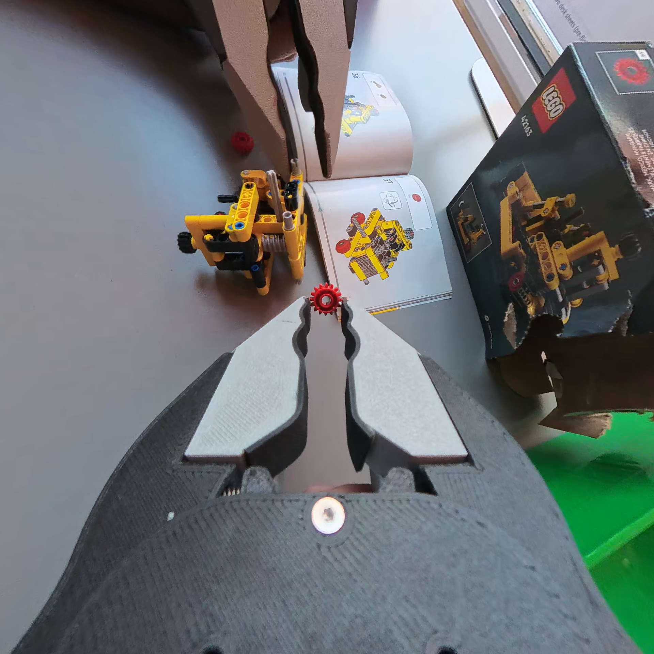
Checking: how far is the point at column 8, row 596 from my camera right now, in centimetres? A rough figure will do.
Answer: 13
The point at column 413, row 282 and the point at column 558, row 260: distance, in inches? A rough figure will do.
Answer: 3
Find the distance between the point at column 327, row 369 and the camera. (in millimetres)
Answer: 192
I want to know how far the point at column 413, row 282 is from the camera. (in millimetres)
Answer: 218
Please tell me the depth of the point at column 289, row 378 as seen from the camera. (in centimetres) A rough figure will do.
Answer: 8
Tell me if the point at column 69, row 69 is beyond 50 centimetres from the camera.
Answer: No.
